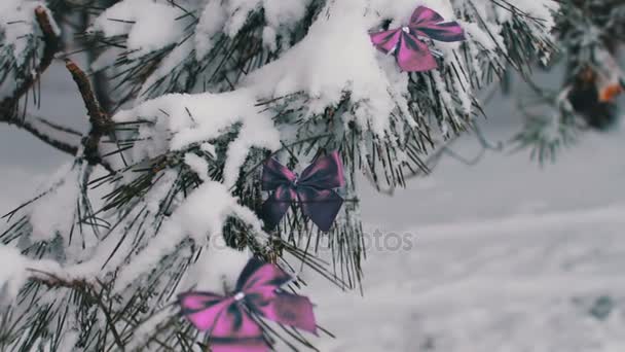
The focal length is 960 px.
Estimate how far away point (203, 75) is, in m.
0.925
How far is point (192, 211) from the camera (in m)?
0.734
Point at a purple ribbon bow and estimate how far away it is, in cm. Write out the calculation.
Location: (413, 41)
Opposite edges: (382, 51), (460, 25)
Size in the image = sqrt((460 - 382)^2 + (51 - 25)^2) = 82 px
Physical size: about 7.0 cm
Distance from the camera = focal length * physical size / size in the image = 960 * 7.0 / 82 = 82.0 cm
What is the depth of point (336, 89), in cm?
77.9
